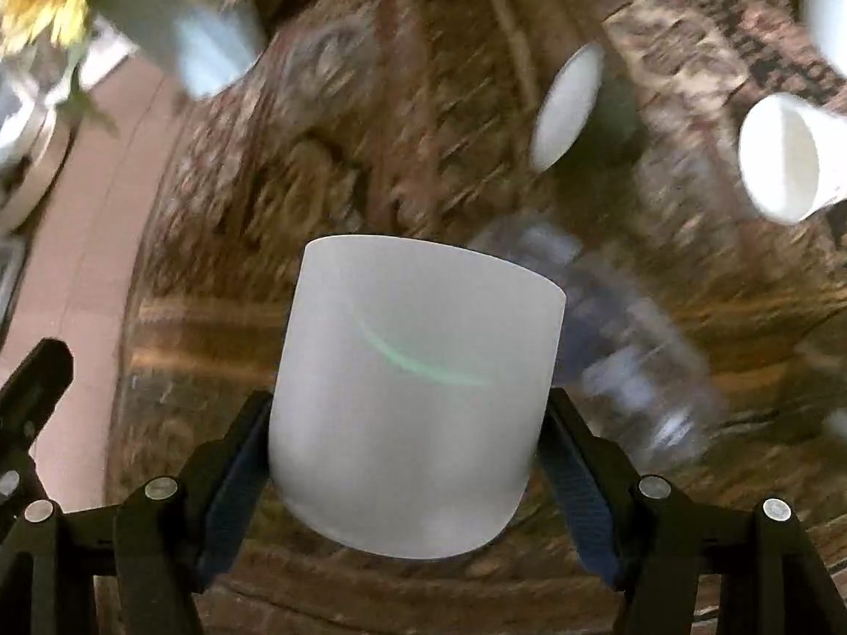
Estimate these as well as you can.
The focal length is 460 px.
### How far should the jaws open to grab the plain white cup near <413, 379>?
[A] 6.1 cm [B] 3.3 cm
A

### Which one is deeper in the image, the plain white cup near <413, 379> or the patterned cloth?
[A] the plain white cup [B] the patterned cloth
B

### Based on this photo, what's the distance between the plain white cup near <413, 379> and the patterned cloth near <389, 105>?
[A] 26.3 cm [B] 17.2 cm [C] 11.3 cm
A

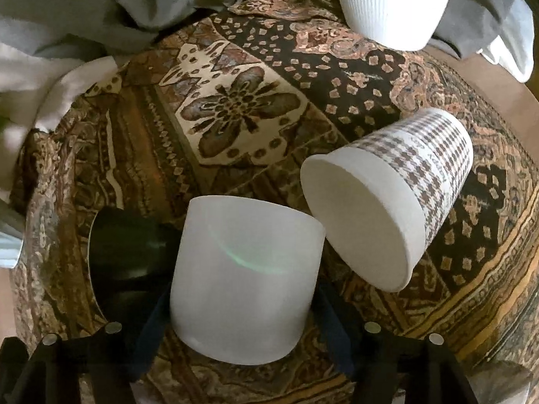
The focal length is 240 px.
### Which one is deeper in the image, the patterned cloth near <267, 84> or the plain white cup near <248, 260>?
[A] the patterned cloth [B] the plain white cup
A

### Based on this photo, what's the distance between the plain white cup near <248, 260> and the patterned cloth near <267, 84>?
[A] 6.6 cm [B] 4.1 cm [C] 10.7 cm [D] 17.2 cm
D

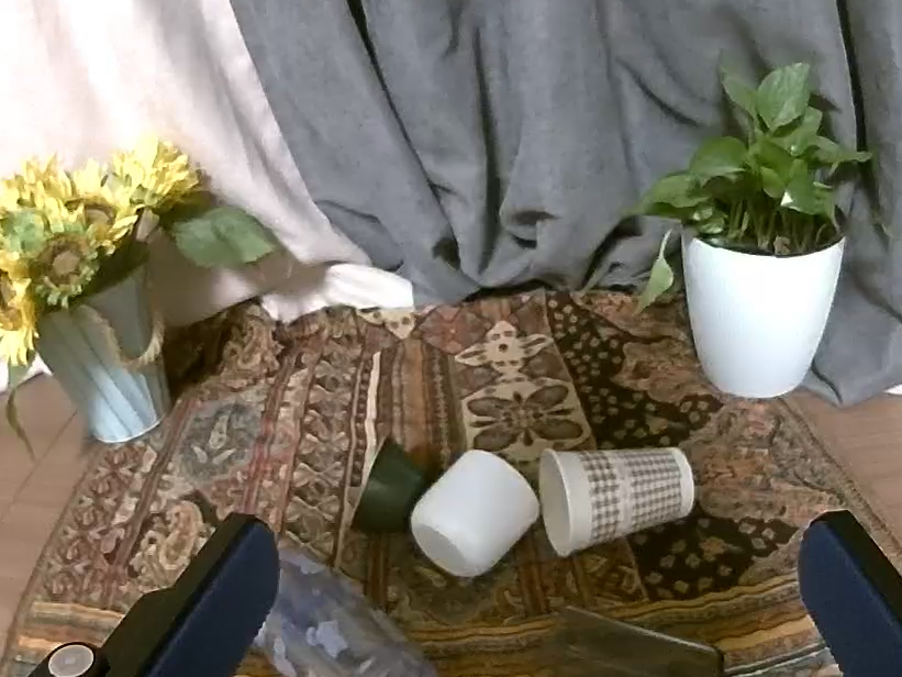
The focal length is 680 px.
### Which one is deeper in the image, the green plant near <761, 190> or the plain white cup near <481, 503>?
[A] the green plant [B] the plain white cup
A

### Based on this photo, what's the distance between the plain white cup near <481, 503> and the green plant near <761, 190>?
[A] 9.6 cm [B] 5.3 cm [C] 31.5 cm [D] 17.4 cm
C

